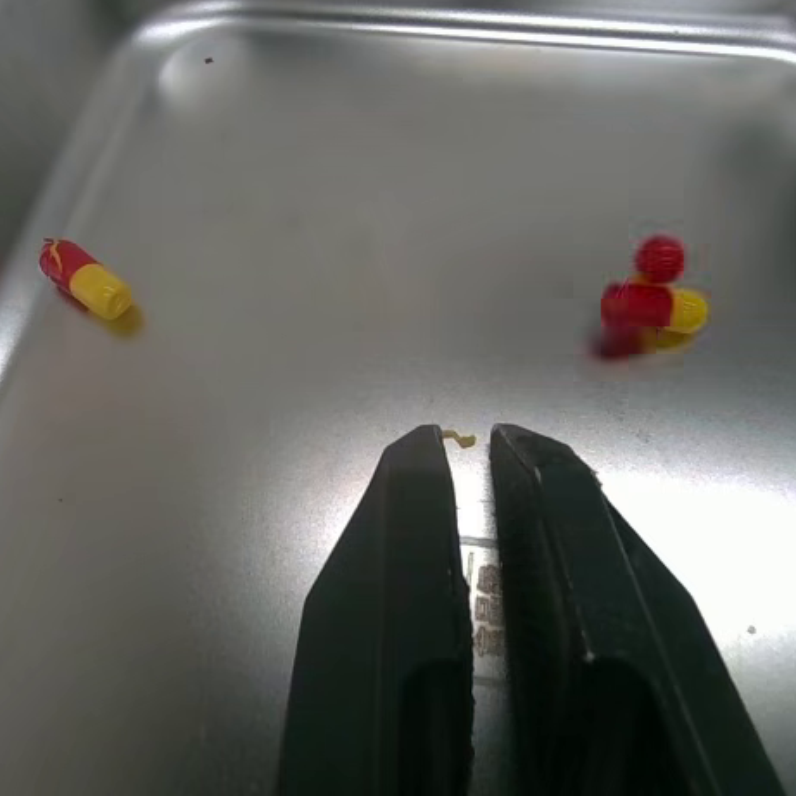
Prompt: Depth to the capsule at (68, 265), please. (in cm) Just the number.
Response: 11.2

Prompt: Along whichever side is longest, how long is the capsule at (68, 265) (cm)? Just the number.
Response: 1.7

